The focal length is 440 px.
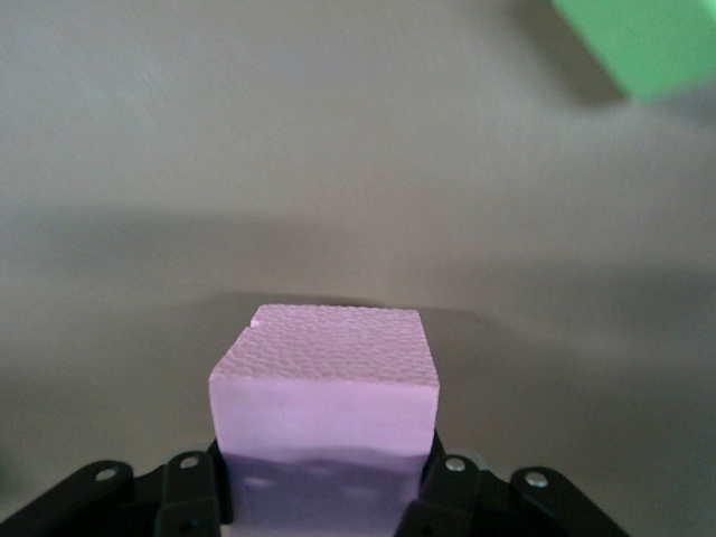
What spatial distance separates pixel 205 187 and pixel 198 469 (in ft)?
0.41

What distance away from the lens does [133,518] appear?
0.336ft

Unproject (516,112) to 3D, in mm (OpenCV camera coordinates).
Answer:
(65, -67, 181)

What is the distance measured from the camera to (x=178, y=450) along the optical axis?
222mm

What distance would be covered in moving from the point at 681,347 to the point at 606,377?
3.6 cm

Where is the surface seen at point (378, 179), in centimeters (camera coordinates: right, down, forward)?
(0.7, -4.1, 18.9)

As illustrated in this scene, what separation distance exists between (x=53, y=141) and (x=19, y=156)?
0.70 inches

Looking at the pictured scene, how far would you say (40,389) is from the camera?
21.9 centimetres

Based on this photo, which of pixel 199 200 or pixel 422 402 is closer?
pixel 422 402

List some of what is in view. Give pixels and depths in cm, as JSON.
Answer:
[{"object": "cube", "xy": [326, 382], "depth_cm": 11.3}]

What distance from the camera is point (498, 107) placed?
0.593ft

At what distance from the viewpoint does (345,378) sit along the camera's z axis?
0.376 ft

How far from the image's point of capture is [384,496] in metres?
0.12

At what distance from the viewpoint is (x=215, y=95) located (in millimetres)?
185

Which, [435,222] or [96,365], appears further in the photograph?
[96,365]

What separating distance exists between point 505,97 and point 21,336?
0.831ft

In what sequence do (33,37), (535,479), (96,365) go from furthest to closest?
(96,365)
(33,37)
(535,479)

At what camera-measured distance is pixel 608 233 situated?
189 millimetres
